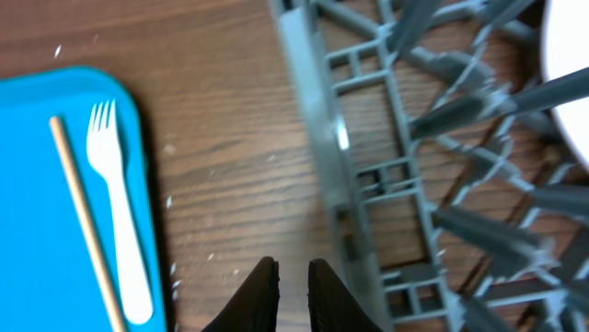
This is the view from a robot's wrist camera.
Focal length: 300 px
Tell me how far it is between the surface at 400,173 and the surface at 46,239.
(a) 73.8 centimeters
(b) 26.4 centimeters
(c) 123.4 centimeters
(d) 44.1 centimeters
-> (b)
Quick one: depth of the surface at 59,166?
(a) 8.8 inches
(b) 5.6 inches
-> (a)
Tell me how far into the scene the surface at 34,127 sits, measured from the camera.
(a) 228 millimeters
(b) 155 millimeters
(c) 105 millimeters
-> (a)
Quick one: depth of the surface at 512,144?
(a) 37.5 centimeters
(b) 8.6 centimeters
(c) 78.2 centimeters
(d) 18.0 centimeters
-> (d)
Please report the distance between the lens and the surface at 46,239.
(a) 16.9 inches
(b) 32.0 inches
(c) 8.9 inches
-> (c)
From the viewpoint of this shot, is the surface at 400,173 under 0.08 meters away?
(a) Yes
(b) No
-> (b)
